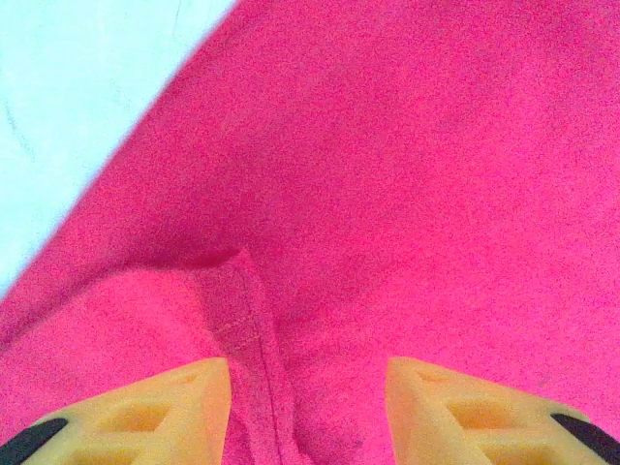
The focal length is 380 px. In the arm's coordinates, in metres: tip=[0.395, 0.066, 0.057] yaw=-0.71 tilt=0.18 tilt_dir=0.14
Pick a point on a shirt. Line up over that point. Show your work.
Shirt: at (407, 194)
Spot straight below the gripper: (293, 303)
Offset right in the picture ≈ 0.036 m
Offset up in the picture ≈ 0.036 m
Picture right, in the arm's axes = (cos(yaw), sin(yaw)) = (cos(-0.71), sin(-0.71)) = (0.758, -0.652)
Picture up, in the arm's axes = (-sin(yaw), cos(yaw)) = (0.652, 0.758)
Move = offset right · picture right + offset up · picture up = 0.036 · (0.758, -0.652) + 0.036 · (0.652, 0.758) = (0.051, 0.004) m
New position = tip + move = (0.395, 0.066) + (0.051, 0.004) = (0.446, 0.070) m
Distance to move = √(0.051² + 0.004²) = 0.051 m
Lined up already (within 0.02 m)? 0.051 ≥ 0.02, so no
